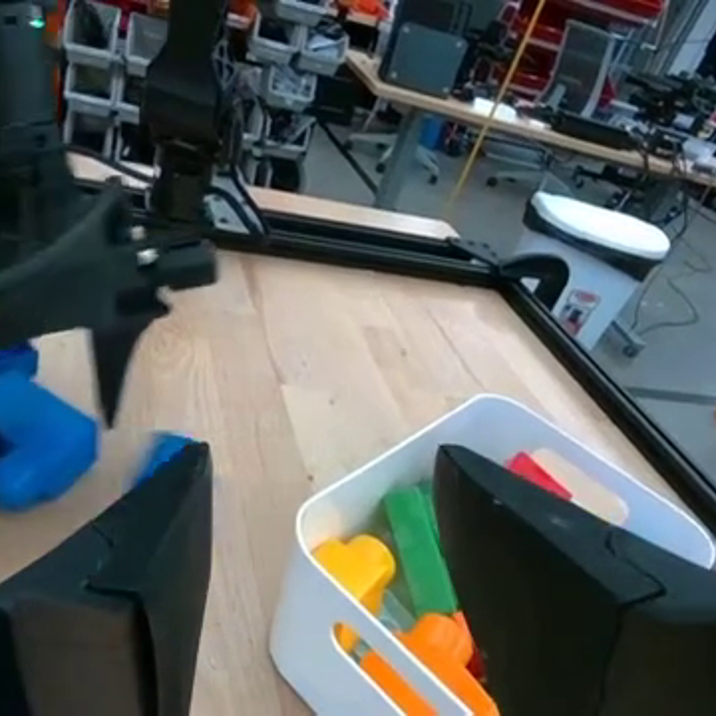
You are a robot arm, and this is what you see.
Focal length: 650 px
| pre-approach gripper alignment for the green brick at (408, 508) (mm; use signs: + is right and down) | (58, 125) |
| end effector advance needed to reach the green brick at (408, 508) (mm) | 178 |
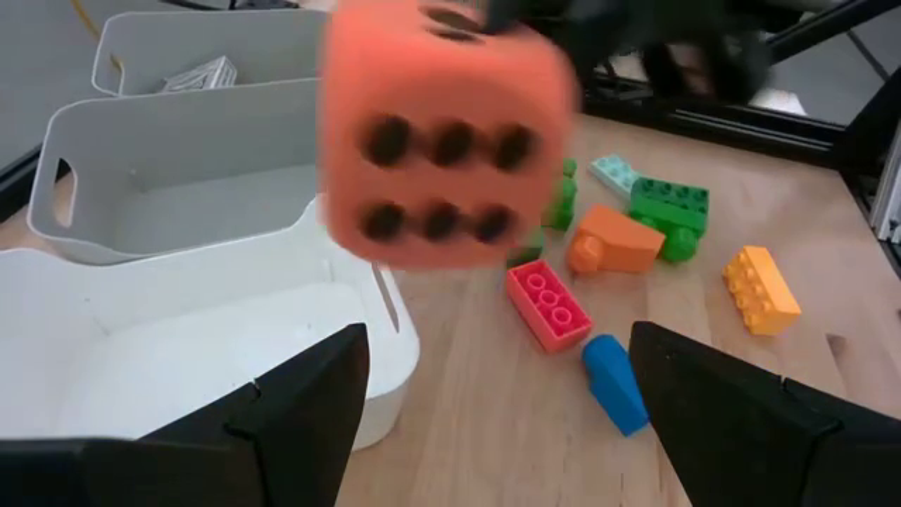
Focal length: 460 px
| pre-approach gripper alignment for the white plastic tray at (135, 338) (mm; positive means right and down) | (-204, 84) |
| end effector advance needed to reach the white plastic tray at (135, 338) (mm) | 144 |
